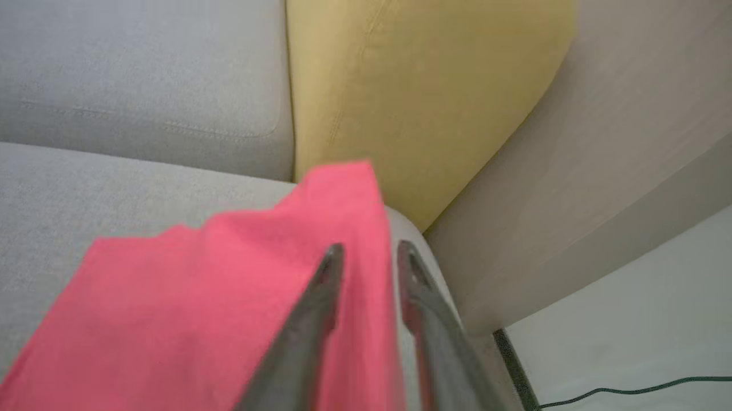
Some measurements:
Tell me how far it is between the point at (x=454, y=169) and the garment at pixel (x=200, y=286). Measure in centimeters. It's about 41.7 centimeters.
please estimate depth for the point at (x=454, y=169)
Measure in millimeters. Estimated at 485 millimeters.
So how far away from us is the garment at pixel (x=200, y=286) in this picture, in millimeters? It's about 175 millimeters away.
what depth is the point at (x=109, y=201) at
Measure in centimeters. The point at (x=109, y=201) sits about 23.8 centimeters away.
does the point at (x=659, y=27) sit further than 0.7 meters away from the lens No
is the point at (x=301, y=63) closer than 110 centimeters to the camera Yes
